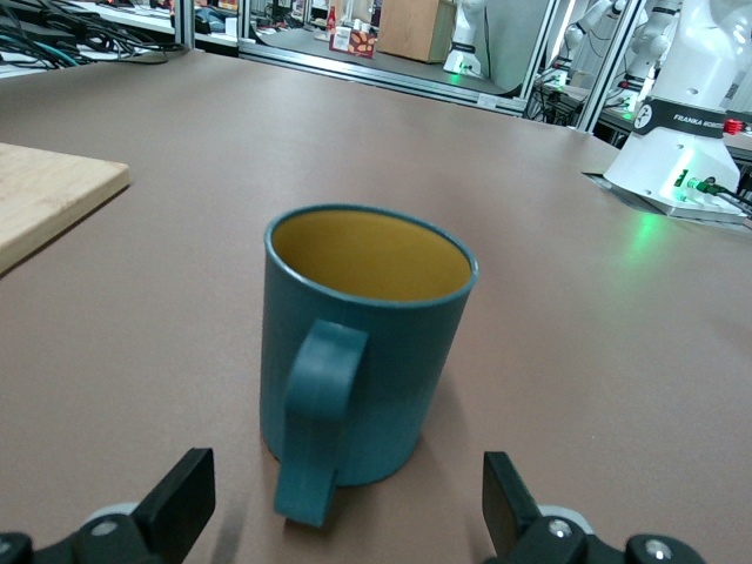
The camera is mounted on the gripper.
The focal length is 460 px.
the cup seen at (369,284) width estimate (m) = 0.07
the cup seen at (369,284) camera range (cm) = 22
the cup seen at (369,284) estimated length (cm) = 12
